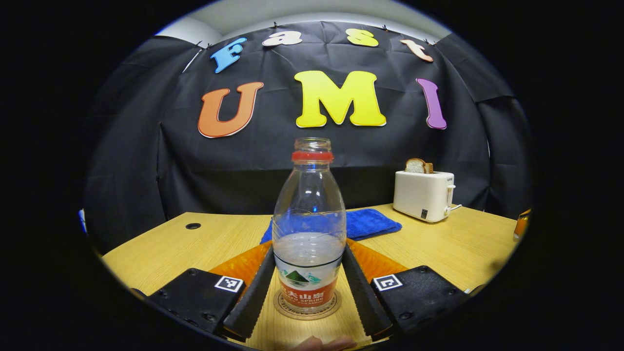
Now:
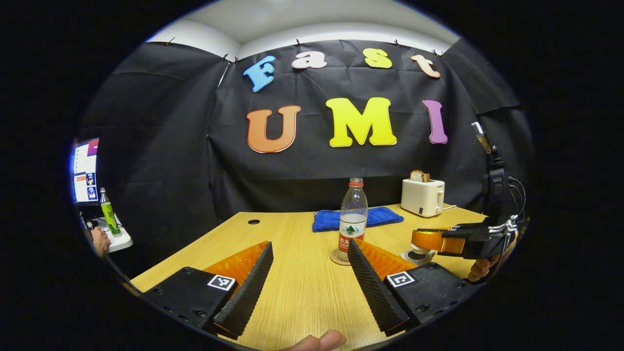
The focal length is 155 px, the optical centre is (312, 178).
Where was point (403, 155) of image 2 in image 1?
[395, 140]
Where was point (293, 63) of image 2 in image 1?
[264, 42]
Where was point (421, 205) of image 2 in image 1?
[424, 206]
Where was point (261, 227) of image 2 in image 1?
[197, 234]
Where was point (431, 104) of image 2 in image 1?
[426, 84]
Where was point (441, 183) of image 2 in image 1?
[450, 175]
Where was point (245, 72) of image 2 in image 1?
[213, 55]
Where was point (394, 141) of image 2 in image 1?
[382, 121]
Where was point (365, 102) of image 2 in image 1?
[345, 75]
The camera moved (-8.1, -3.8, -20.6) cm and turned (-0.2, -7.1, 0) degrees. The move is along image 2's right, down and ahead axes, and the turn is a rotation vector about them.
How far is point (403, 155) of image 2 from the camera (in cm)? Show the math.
Same point in image 1: (395, 140)
Lens distortion: too large to triangulate
Depth by eye ≈ 69.2 cm
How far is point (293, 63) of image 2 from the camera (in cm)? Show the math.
Same point in image 1: (264, 42)
Lens distortion: too large to triangulate
Depth by eye ≈ 73.9 cm
